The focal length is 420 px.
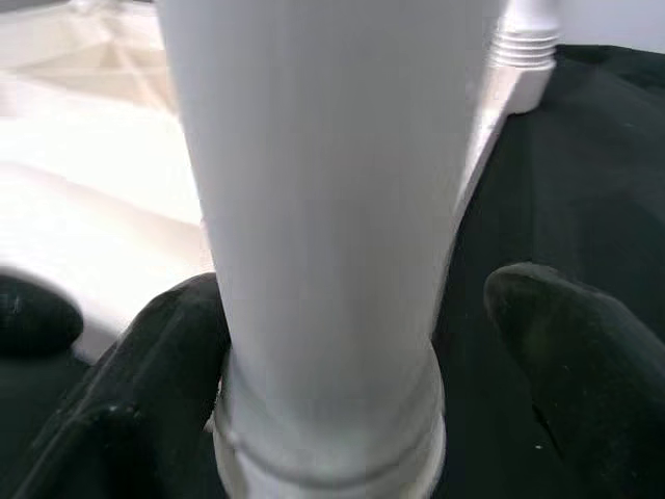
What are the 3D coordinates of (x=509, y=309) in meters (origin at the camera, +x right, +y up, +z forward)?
(0.037, -0.014, 0.088)

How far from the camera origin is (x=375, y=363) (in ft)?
0.198

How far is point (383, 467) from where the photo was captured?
0.068 meters

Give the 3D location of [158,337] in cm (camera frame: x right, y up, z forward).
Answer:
(-2.5, -1.4, 6.2)

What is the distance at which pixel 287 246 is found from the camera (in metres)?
0.051

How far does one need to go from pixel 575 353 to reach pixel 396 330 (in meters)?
0.032

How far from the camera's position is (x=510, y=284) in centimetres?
9.1

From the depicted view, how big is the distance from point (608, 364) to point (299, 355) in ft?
0.147

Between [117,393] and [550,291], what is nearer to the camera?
[117,393]

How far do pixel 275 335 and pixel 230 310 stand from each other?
0.010 m

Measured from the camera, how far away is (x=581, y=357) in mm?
66

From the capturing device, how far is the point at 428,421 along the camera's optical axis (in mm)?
73

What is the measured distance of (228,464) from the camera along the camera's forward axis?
7.3 centimetres

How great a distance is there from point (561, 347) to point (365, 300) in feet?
0.130

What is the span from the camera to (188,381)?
2.39 inches

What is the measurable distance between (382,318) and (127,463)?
1.49 inches

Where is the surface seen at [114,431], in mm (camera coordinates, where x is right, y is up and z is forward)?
(-27, -24, 53)

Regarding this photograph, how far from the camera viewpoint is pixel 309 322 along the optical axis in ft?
0.182
